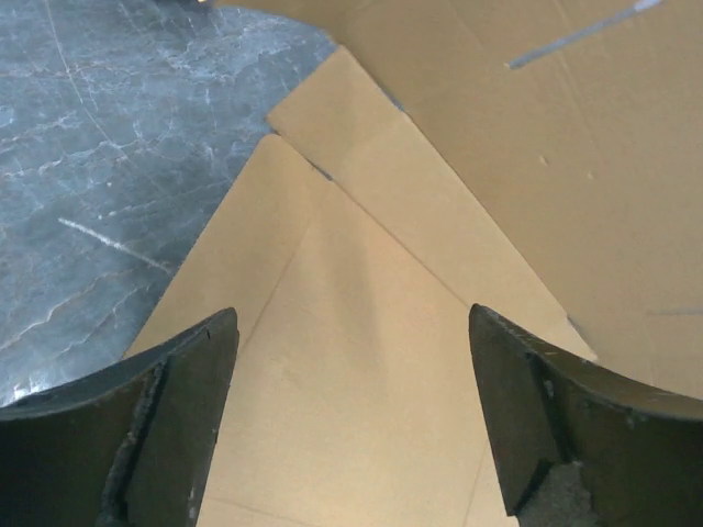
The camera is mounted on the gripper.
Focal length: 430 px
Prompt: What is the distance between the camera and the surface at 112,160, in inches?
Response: Maybe 10.7 in.

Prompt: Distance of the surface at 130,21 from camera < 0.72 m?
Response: yes

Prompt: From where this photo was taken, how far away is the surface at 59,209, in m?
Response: 0.255 m or so.

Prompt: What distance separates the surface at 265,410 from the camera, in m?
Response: It's 0.237 m away.

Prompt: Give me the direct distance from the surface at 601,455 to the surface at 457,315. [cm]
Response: Somewhere around 27.8 cm.

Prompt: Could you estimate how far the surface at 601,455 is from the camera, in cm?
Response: Roughly 6.9 cm.

